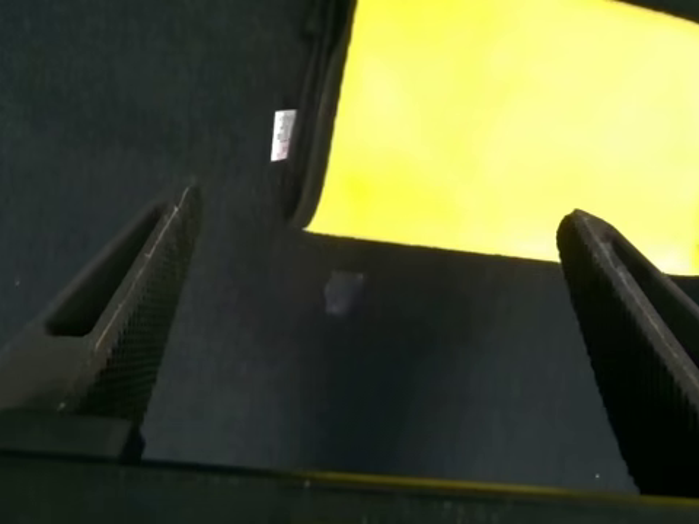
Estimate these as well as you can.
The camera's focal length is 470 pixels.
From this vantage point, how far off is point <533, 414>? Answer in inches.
I'd say 12.9 inches.
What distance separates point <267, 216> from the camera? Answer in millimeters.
Estimated at 245 millimeters.
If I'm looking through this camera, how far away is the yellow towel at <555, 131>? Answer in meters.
That's 0.264 meters.
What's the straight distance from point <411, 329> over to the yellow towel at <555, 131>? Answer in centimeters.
~13.8 centimeters
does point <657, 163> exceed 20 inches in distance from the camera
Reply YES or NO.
NO
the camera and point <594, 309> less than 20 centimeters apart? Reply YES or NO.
YES
